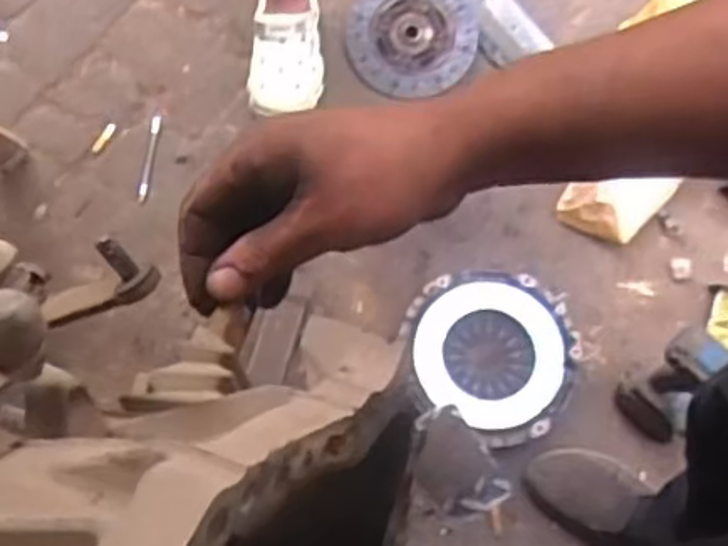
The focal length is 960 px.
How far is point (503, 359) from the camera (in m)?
1.343
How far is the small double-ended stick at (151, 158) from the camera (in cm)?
146.3
